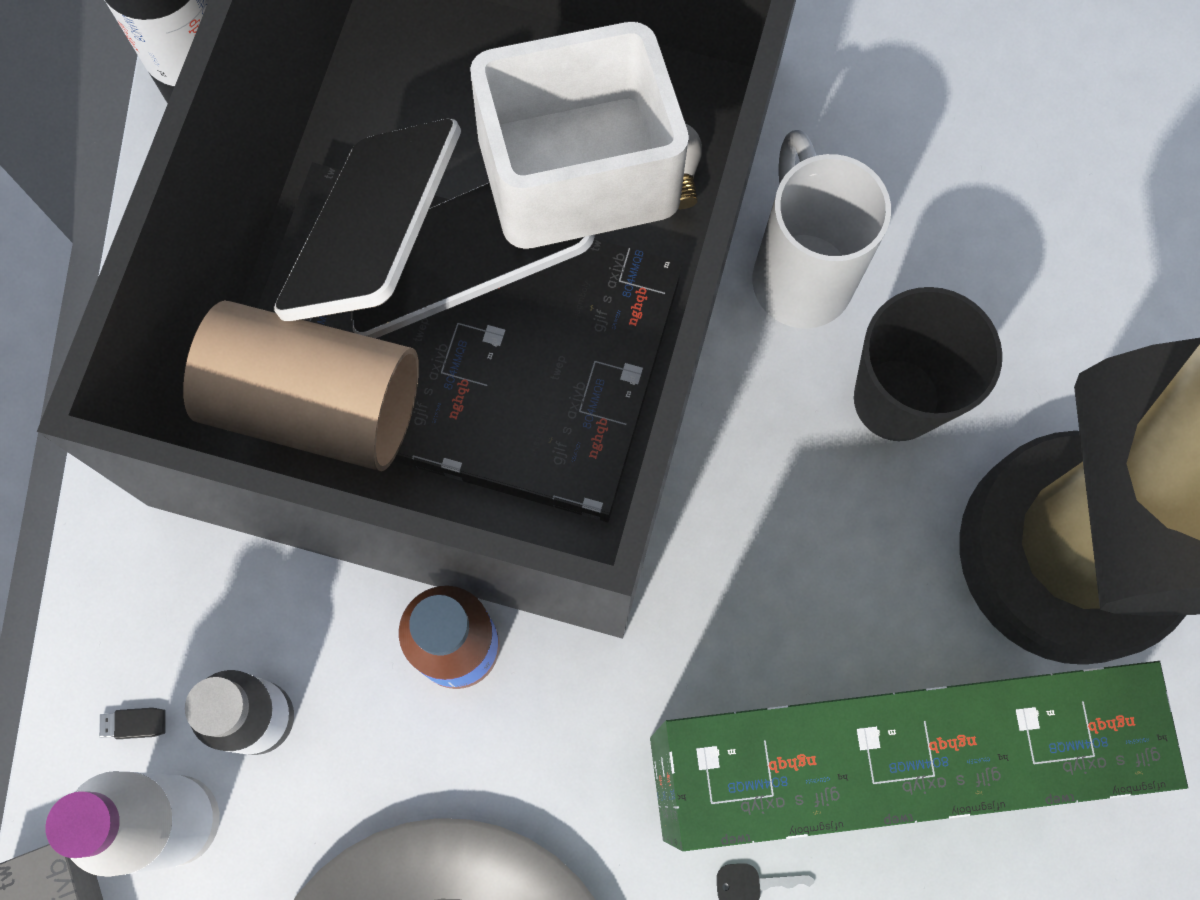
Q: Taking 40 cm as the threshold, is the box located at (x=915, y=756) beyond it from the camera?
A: Yep.
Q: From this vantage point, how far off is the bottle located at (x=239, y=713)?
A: Its depth is about 69.5 cm.
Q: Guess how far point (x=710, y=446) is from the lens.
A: Point (x=710, y=446) sits about 83.1 cm away.
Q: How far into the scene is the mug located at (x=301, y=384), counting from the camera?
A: The mug located at (x=301, y=384) sits about 70.2 cm away.
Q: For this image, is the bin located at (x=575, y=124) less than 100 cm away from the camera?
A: Yep.
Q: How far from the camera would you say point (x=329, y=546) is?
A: Point (x=329, y=546) sits about 76.6 cm away.
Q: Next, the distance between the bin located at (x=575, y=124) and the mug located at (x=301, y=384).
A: They're about 22.1 cm apart.
